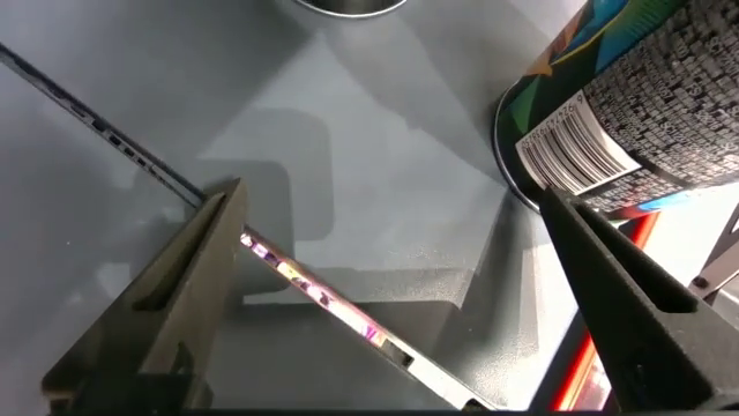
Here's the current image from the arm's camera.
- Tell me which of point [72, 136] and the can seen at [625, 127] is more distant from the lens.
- point [72, 136]
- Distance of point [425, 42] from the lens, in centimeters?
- ~15.1 centimeters
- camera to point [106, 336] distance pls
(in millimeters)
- ~73 millimeters
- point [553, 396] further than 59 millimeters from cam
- yes
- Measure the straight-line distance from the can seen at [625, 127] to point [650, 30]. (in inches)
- ~0.9 inches
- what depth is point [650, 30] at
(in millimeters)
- ~82 millimeters
